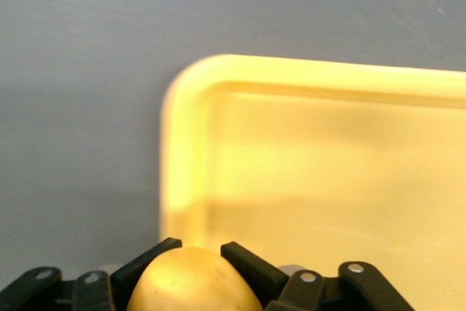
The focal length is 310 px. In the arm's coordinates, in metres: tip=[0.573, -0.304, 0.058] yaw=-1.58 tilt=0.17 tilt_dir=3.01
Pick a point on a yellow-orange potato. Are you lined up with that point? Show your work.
Yellow-orange potato: pixel (189, 296)
Where the gripper would land: (209, 211)
Error right in the picture ≈ 0.002 m
Error up in the picture ≈ 0.029 m, ignoring height (the point only appears below the landing spot because of the viewpoint)
Picture right, in the arm's axes = (cos(yaw), sin(yaw)) = (cos(-1.58), sin(-1.58)) = (-0.009, -1.000)
Picture up, in the arm's axes = (-sin(yaw), cos(yaw)) = (1.000, -0.009)
Move = error right * picture right + error up * picture up = 0.002 * (-0.009, -1.000) + 0.029 * (1.000, -0.009) = (0.029, -0.002) m
Target = tip + move = (0.573, -0.304) + (0.029, -0.002) = (0.602, -0.306) m
Distance to move = sqrt(0.029^2 + (-0.002)^2) = 0.029 m
Lined up (within 0.02 m)? 0.029 >= 0.02, so no
